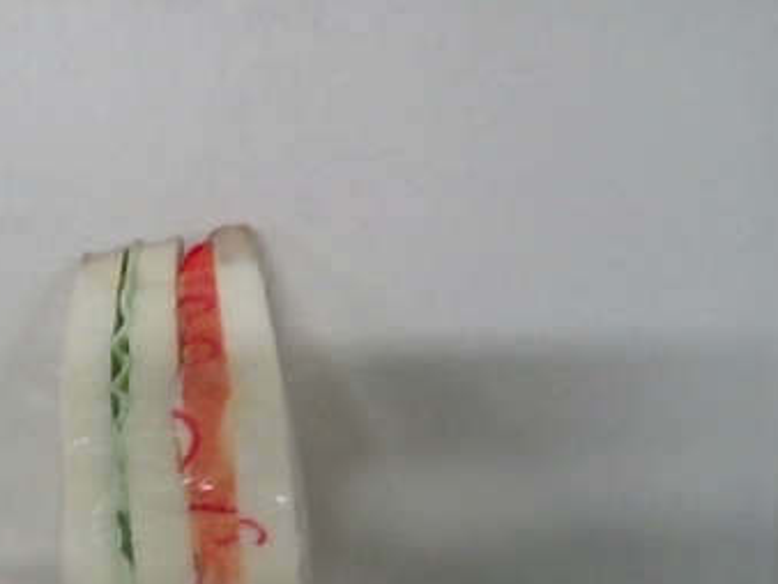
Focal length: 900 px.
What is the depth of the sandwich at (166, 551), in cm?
18.1
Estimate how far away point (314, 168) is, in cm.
23.4
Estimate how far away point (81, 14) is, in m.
0.228
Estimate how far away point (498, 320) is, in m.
0.241
